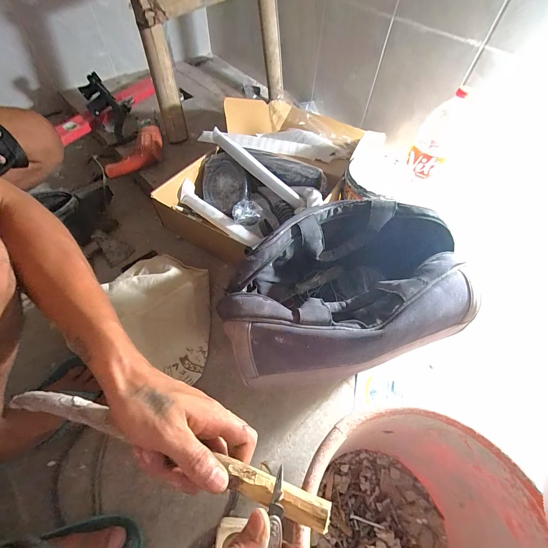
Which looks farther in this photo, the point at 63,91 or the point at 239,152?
the point at 63,91

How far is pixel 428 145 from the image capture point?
0.696 meters

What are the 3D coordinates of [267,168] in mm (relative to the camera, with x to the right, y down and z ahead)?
(-16, -270, 702)

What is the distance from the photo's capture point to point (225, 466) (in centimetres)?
21.3

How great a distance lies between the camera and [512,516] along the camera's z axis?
12.35 inches

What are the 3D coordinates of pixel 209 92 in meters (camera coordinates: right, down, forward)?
(-0.273, -0.770, 1.163)

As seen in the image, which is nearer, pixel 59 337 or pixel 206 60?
pixel 59 337

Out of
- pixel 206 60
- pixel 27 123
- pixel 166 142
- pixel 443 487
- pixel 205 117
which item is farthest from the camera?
pixel 206 60

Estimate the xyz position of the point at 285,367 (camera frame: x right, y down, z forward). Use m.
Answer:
(0.014, 0.114, 0.335)

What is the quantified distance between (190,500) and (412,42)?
1.153 m

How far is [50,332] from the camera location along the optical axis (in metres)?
0.546

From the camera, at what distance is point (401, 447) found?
1.356ft

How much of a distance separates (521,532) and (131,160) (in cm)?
105.6

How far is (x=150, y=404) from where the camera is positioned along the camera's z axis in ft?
0.702

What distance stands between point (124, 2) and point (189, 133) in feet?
2.508

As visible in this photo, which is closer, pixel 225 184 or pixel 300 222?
pixel 300 222

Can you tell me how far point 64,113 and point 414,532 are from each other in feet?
5.513

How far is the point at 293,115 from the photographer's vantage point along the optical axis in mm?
926

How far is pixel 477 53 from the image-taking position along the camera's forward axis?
0.678 meters

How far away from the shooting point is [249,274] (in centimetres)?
37.6

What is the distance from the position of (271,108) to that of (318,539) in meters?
1.094

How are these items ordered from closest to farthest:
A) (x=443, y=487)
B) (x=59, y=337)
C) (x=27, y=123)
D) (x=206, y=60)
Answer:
(x=443, y=487)
(x=59, y=337)
(x=27, y=123)
(x=206, y=60)

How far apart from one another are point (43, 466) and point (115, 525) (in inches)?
6.12
